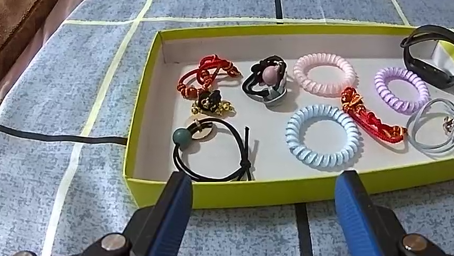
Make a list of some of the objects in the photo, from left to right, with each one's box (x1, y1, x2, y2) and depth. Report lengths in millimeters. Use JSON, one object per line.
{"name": "black wristband", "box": [173, 117, 252, 183], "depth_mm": 213}
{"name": "red braided bracelet", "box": [177, 55, 242, 100], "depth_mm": 263}
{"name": "light blue coil hair tie", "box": [285, 104, 362, 169], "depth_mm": 226}
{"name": "pink coil hair tie", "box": [293, 53, 357, 97], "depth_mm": 280}
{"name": "red braided bracelet", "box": [341, 87, 405, 144], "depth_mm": 244}
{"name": "purple coil hair tie", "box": [374, 67, 430, 116], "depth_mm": 268}

